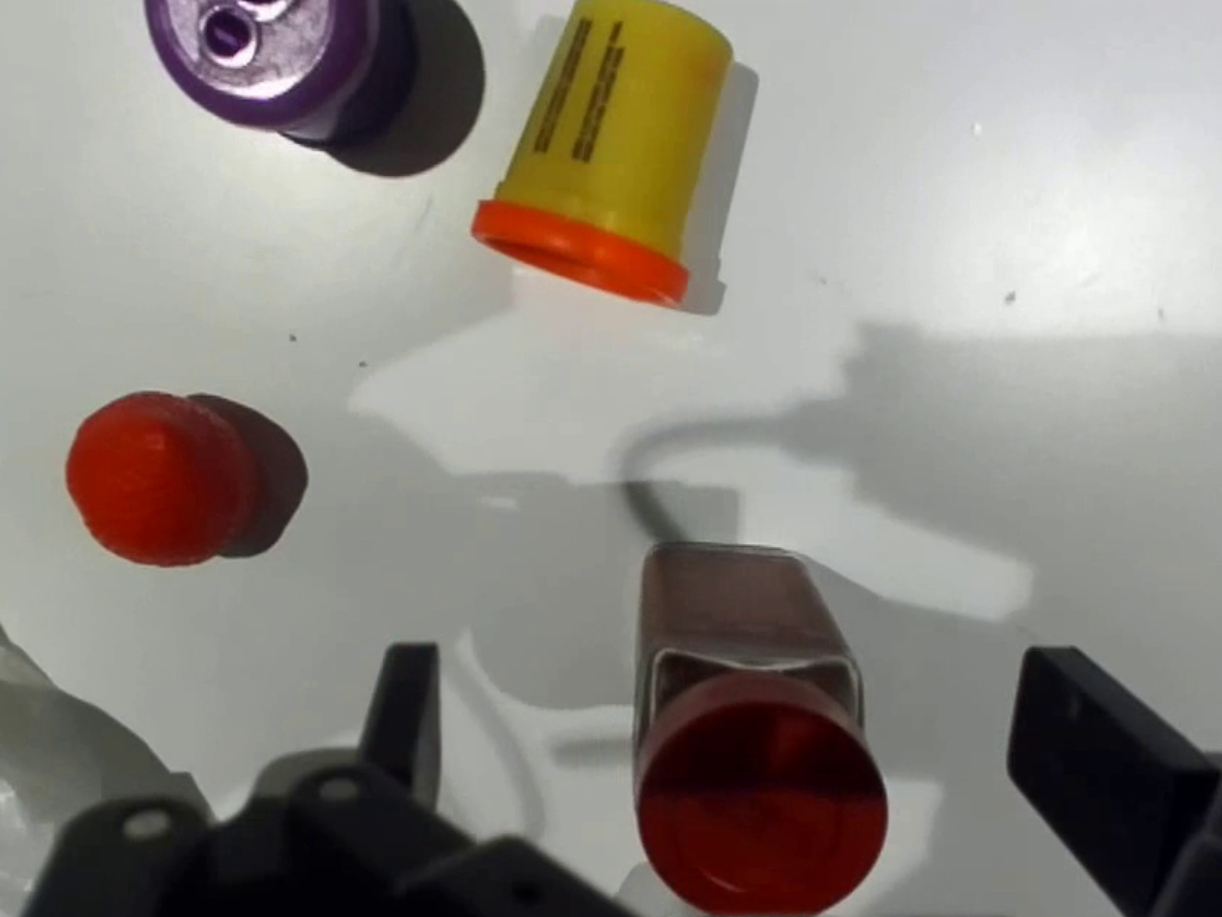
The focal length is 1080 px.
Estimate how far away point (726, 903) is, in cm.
19.6
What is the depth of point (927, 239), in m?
0.264
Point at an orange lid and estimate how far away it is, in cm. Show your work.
Position in the image: (559, 244)
Edge pixels: (474, 216), (686, 287)
Span in pixels = sqrt((686 - 474)^2 + (287 - 216)^2) = 224 px
True span: about 4.9 cm
Distance from the camera = focal length * true span / span in pixels = 1080 * 4.9 / 224 = 23.6 cm
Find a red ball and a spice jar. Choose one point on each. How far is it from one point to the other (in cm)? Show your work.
Red ball: pixel (162, 464), depth: about 25.2 cm
Spice jar: pixel (762, 801), depth: about 19.2 cm
Gap across the image: about 14.3 cm
Depth gap = 25.2 - 19.2 = 6.0 cm
Total distance = sqrt(gap across the image^2 + depth gap^2) = sqrt(14.3^2 + 6.0^2) = 15.5 cm
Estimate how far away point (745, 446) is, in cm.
28.3
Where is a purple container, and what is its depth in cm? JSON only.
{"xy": [292, 68], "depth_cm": 21.1}
